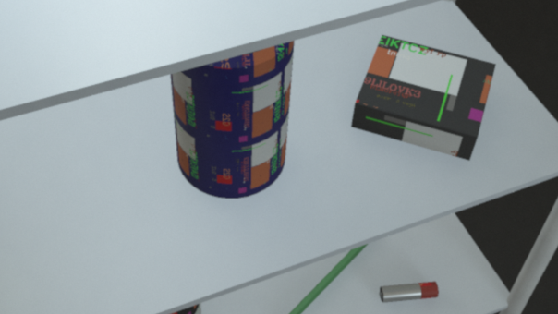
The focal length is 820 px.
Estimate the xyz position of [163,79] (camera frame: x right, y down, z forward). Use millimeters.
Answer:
(-87, -58, 615)

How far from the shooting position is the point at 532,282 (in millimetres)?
697

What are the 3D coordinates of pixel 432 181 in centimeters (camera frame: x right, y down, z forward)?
(10.6, 1.7, 56.5)

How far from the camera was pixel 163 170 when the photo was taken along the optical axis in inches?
22.08

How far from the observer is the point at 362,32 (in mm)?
658

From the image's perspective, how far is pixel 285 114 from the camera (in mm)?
511

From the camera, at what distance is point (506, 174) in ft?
1.876

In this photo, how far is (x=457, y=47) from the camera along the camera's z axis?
25.64 inches

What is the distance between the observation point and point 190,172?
0.536 metres

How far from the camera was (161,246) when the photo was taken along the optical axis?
522 millimetres

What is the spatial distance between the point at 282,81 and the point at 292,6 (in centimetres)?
11.3

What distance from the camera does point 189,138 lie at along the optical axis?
19.97 inches

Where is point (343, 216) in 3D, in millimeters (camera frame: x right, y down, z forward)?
(42, 39, 543)
